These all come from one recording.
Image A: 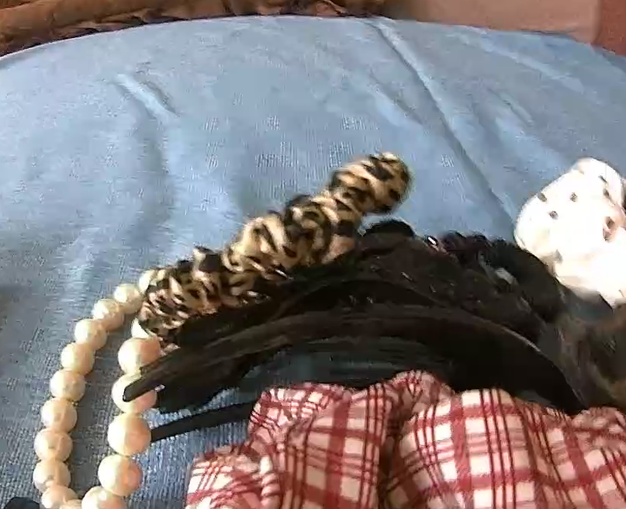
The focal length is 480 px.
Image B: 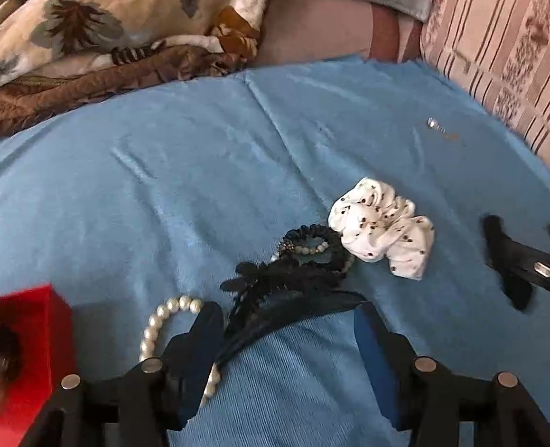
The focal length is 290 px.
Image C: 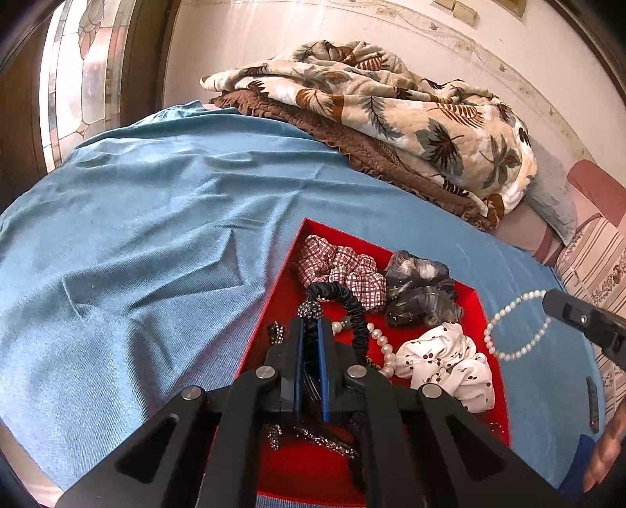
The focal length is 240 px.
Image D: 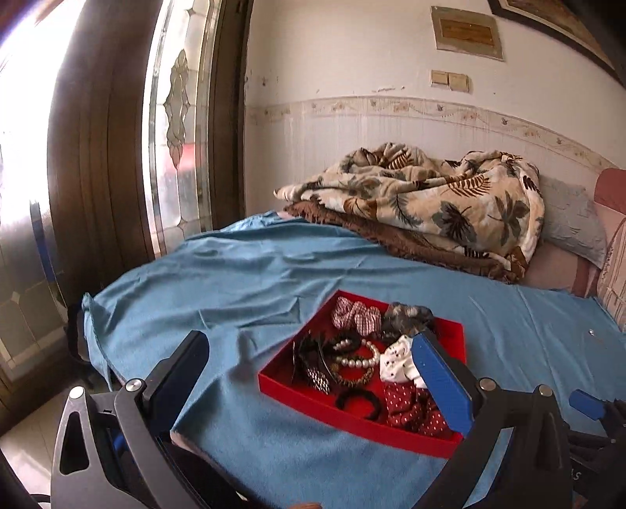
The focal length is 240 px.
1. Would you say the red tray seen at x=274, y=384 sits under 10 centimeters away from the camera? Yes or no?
No.
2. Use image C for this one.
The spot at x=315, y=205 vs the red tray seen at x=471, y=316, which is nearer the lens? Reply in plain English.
That would be the red tray seen at x=471, y=316.
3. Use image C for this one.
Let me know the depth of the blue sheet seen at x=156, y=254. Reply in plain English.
Roughly 18.7 centimeters from the viewpoint.
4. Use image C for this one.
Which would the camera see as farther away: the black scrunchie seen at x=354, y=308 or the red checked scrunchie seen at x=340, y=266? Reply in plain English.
The red checked scrunchie is farther.
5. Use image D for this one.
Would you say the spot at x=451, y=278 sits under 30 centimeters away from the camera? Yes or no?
No.
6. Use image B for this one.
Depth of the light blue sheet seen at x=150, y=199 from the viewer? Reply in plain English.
About 24.8 centimeters from the camera.
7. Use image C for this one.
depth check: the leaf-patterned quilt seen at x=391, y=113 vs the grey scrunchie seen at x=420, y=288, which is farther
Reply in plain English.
The leaf-patterned quilt sits farther back.
